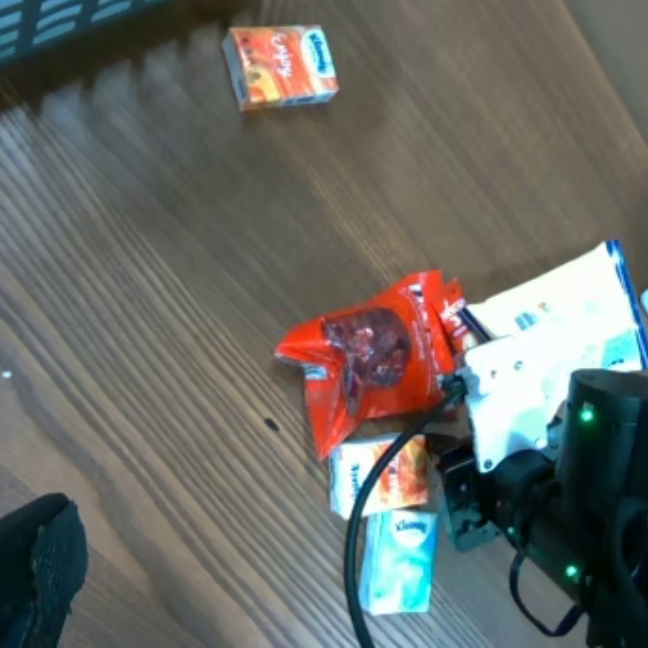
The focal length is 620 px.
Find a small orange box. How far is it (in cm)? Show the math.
Location: (278, 55)
Edges: (229, 70), (331, 60)
Apparent size = √((331 - 229)² + (70 - 60)²) = 102 px
True size ≈ 7.5 cm
Distance from the camera = focal length · true size / apparent size = 620 · 7.5 / 102 = 45.6 cm
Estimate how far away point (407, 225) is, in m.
0.511
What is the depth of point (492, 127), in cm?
57.2
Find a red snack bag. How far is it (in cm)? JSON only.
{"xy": [371, 352], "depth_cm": 42.9}
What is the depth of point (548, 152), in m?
0.608
